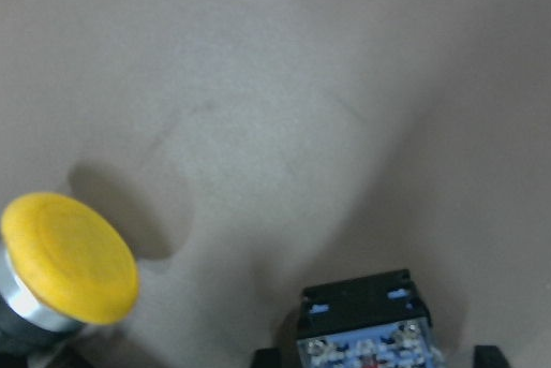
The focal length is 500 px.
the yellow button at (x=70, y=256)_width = 3.8 centimetres
